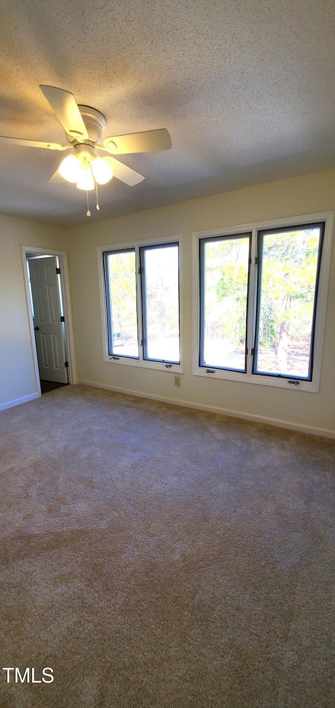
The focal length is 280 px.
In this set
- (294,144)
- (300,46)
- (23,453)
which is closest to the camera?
(300,46)

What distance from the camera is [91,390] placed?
14.5 feet

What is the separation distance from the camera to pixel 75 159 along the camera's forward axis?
1585 mm

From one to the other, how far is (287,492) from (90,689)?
61.5 inches

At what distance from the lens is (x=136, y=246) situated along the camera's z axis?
368 centimetres

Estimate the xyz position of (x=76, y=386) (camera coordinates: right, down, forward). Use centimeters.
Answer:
(-150, 53, 466)

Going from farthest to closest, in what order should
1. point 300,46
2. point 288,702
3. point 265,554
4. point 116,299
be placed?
1. point 116,299
2. point 265,554
3. point 300,46
4. point 288,702

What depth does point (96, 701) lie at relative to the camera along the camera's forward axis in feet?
3.34

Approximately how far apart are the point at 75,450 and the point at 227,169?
9.39 feet

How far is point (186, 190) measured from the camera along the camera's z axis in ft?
9.50

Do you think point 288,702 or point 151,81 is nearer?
point 288,702

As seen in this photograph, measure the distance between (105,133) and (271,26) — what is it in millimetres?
1120

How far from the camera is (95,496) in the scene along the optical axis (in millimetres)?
2061

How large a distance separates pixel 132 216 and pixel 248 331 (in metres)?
2.10

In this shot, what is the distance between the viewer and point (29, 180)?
2.54m

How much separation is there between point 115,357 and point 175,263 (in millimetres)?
1630

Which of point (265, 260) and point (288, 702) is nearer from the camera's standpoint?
point (288, 702)

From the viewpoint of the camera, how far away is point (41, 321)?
4801 mm

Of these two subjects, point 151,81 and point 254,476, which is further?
point 254,476

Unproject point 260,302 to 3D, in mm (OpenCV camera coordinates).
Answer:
(985, -538, 2998)

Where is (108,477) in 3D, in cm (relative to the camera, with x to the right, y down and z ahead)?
(-48, 99, 229)

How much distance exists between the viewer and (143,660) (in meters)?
1.13

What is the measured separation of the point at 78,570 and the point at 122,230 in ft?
11.8
